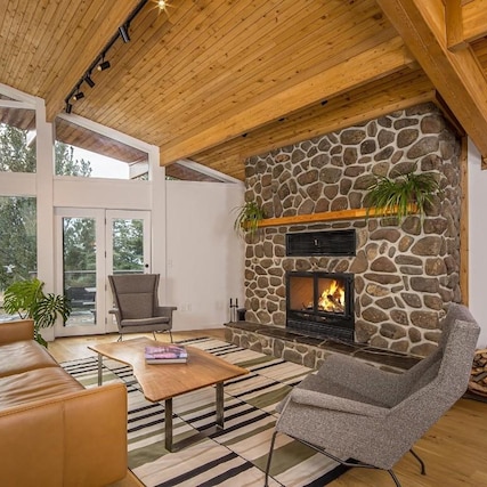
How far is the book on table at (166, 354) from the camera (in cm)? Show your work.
Edges: (144, 355), (188, 354)
True span ≈ 33.8 cm
Apparent span = √((188 - 144)² + (355 - 354)²) = 44 px
Focal length ≈ 380 px
Distance from the camera = focal length · true span / apparent span = 380 · 33.8 / 44 = 291.9 cm
